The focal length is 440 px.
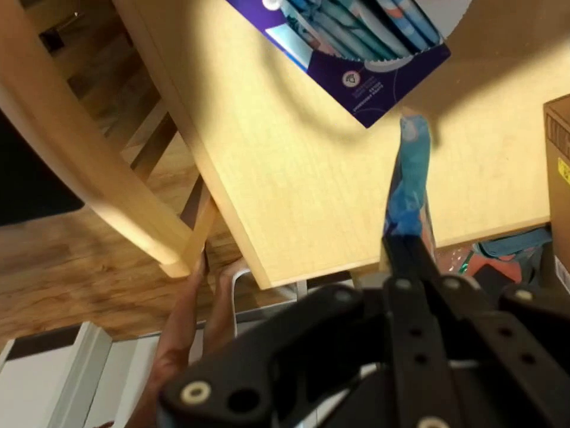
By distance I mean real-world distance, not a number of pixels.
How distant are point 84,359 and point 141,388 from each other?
27.7 centimetres

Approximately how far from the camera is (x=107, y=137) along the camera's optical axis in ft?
1.646

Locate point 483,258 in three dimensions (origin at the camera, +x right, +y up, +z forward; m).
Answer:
(0.340, -0.077, 0.721)

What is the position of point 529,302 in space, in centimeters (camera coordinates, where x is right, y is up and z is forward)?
(6.5, -2.4, 11.0)

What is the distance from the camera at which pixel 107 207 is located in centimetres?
48.0

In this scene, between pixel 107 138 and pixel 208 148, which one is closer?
pixel 107 138

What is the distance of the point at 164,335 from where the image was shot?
1.543 metres

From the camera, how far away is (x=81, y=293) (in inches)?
76.36

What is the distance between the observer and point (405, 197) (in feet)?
0.523

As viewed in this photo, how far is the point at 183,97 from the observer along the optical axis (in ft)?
1.691

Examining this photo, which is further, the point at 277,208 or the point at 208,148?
the point at 277,208

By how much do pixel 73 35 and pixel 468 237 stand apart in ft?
1.959

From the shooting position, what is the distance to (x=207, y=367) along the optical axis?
94 millimetres

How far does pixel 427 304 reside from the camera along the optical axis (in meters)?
0.118

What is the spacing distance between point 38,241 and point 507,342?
1.922 meters

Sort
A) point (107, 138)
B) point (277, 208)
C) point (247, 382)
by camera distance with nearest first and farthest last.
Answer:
1. point (247, 382)
2. point (107, 138)
3. point (277, 208)

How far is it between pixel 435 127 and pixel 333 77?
0.783 ft
